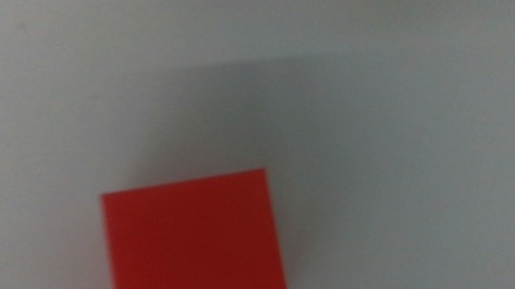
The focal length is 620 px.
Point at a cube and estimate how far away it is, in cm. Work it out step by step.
Pixel: (197, 269)
Endpoints: (113, 281), (279, 254)
Size in pixels = √((279 − 113)² + (281 − 254)²) = 168 px
True size ≈ 4.9 cm
Depth = focal length × true size / size in pixels = 620 × 4.9 / 168 = 18.1 cm
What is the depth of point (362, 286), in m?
0.234
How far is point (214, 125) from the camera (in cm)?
23.4
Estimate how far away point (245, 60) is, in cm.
23.9
